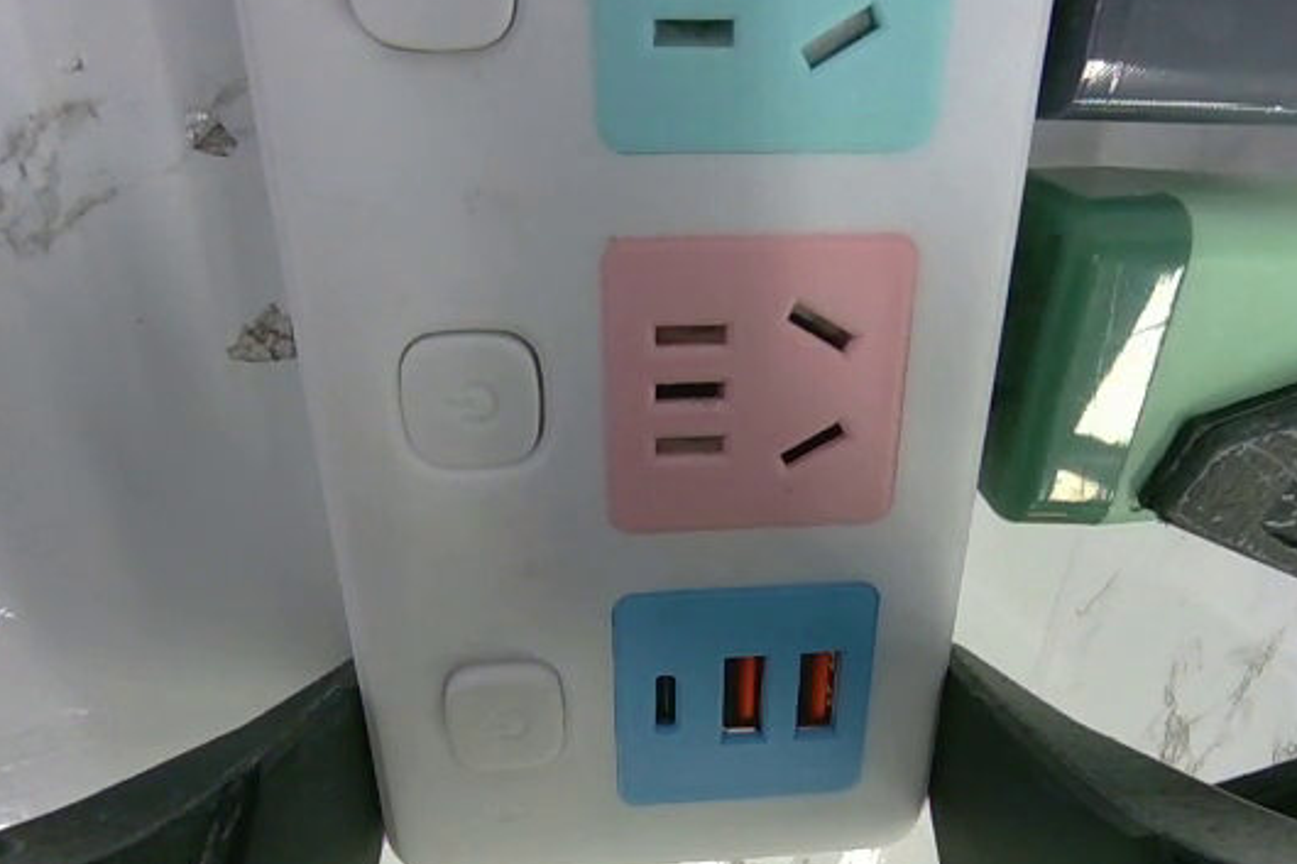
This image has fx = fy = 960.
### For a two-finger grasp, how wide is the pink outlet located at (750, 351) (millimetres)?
roughly 33 millimetres

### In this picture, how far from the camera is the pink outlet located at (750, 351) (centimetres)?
roughly 10.3 centimetres

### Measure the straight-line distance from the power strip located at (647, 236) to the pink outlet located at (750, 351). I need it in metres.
roughly 0.016 metres

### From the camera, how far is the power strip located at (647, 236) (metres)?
roughly 0.096 metres

